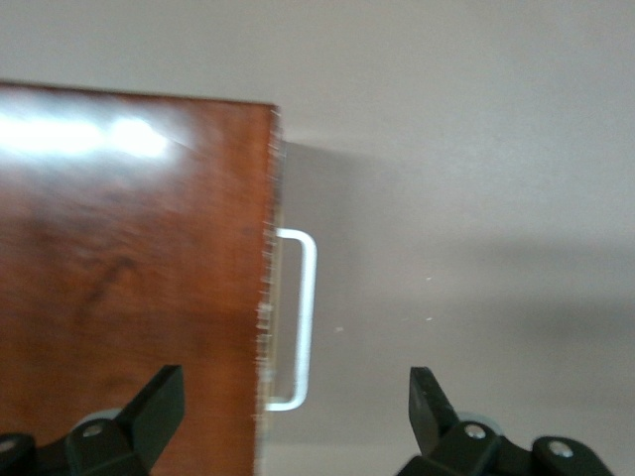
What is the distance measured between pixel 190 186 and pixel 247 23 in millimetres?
289

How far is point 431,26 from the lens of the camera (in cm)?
46.6

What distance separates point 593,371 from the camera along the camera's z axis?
541 mm

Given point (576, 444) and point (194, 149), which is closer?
point (576, 444)

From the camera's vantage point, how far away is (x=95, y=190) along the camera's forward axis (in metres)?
0.261

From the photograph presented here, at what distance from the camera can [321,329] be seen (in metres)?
0.508

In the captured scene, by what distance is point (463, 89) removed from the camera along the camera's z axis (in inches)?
18.84

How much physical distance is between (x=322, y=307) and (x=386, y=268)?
9.8 centimetres

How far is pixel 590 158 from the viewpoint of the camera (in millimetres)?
501

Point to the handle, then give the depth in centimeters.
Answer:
(305, 317), 50.5 centimeters

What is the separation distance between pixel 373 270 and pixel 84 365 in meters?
0.334

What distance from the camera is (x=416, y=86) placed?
0.475 m

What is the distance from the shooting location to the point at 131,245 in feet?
0.878

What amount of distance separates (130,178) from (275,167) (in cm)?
9.9

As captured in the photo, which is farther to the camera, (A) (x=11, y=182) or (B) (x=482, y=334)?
(B) (x=482, y=334)

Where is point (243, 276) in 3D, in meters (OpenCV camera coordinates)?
(-0.055, 0.024, 0.275)

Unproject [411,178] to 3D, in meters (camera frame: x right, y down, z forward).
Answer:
(0.115, -0.081, 0.490)

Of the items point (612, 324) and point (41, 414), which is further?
point (612, 324)
